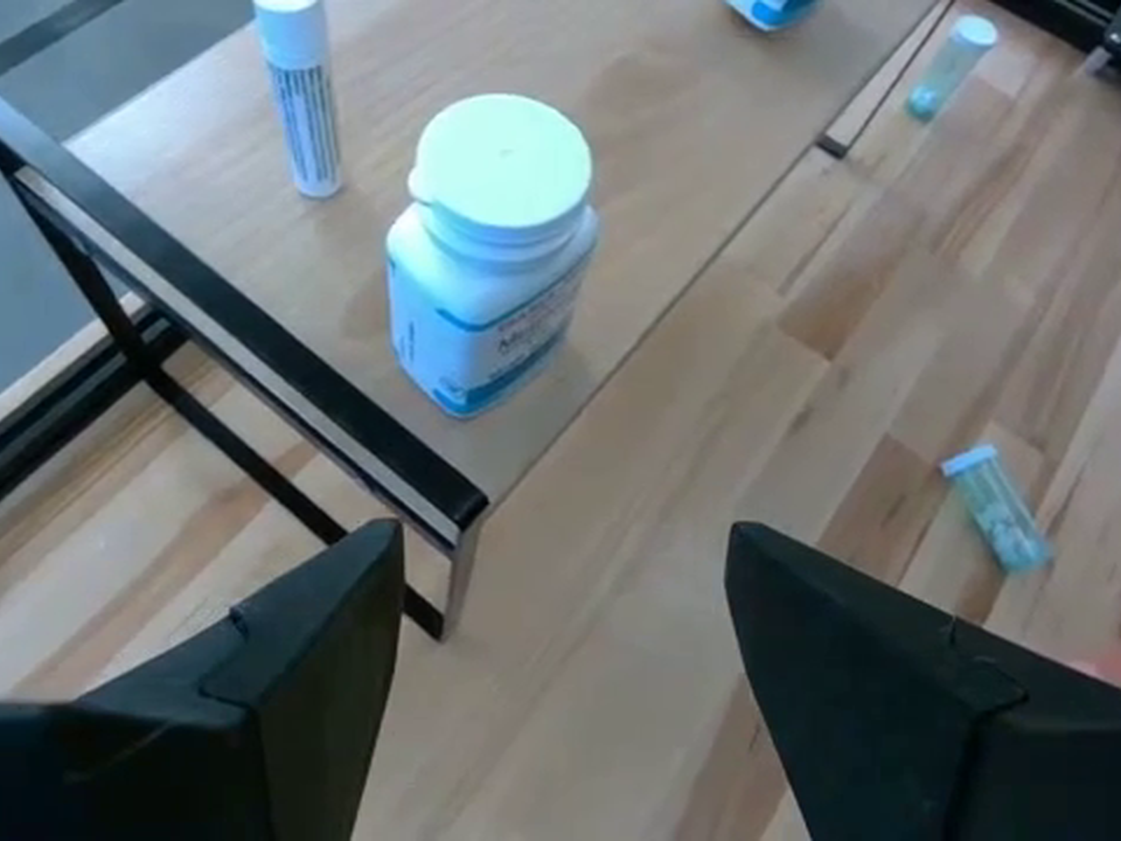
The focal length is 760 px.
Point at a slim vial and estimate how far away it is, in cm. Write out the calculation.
Pixel: (290, 54)
Edge pixels: (275, 100), (333, 94)
Size in the image = √((333 − 275)² + (100 − 94)²) = 58 px
Actual size ≈ 1.7 cm
Depth = focal length × actual size ÷ size in the image = 760 × 1.7 ÷ 58 = 22.3 cm
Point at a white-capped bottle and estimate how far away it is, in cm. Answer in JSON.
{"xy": [493, 234], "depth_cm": 16.2}
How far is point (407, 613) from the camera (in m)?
0.351
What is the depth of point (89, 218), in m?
0.214
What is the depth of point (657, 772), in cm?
33.5
